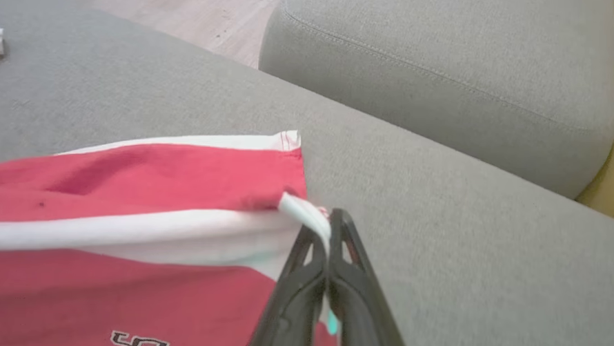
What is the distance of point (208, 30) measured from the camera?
1.050 meters

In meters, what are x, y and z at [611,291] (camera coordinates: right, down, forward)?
(0.262, 0.101, 0.267)

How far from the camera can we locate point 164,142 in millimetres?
308

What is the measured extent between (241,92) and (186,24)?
0.824 m

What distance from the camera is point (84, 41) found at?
40.6 cm

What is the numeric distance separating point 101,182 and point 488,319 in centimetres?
31.6

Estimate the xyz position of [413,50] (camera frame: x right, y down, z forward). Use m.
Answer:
(0.152, -0.175, 0.488)

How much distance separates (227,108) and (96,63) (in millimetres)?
158

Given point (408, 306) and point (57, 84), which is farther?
point (57, 84)

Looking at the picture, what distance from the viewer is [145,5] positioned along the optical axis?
109.8 centimetres

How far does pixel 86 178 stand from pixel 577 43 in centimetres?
68.1

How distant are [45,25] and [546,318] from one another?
1.986 feet

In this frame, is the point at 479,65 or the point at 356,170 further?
the point at 479,65

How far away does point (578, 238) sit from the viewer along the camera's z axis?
30.0 cm

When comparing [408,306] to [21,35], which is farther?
[21,35]

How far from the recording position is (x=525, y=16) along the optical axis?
0.531 m

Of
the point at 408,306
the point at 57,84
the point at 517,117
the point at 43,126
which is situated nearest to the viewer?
the point at 408,306

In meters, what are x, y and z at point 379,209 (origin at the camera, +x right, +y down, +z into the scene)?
(0.063, 0.032, 0.288)

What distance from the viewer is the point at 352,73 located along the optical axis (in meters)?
0.516

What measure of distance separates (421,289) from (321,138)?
0.167m

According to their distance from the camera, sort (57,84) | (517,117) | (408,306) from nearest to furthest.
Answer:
(408,306), (57,84), (517,117)

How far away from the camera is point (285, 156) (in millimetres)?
306

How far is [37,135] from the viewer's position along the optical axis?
0.310 metres
